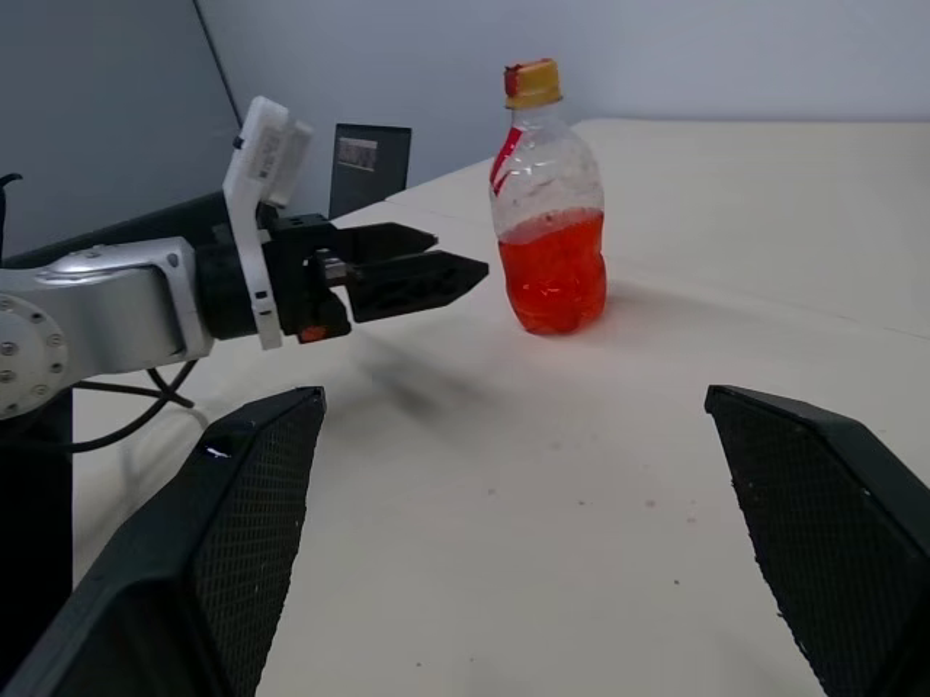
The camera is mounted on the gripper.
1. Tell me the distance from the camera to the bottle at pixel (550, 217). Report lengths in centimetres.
32.2 centimeters
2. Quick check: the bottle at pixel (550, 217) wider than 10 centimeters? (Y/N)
N
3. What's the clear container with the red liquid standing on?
a white tabletop
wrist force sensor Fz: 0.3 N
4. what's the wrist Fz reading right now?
0.3 N
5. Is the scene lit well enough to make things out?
Yes, the lighting is soft and bright enough to see everything on the table clearly.
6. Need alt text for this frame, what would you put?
A robot arm with a black gripper reaches toward a bottle of red drink on a white table.
